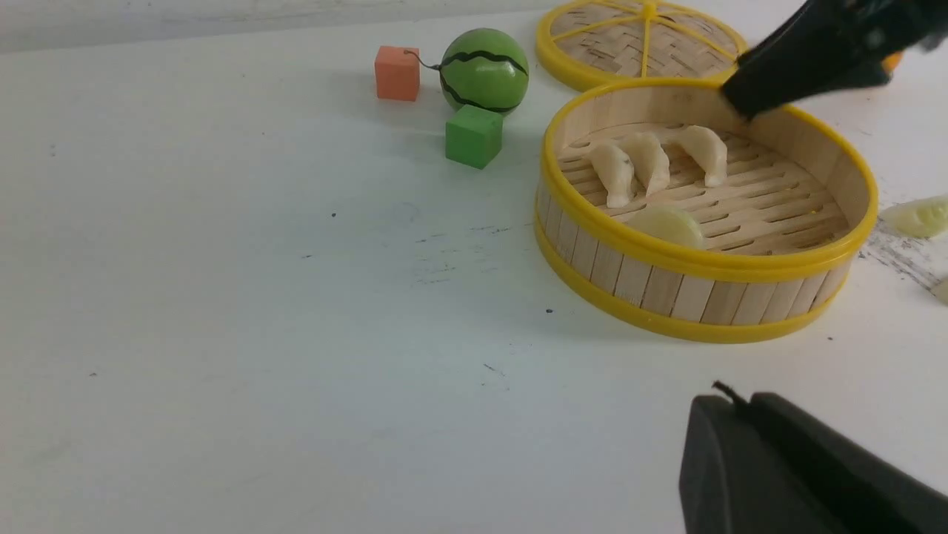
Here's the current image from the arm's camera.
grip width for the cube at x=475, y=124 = 48 millimeters
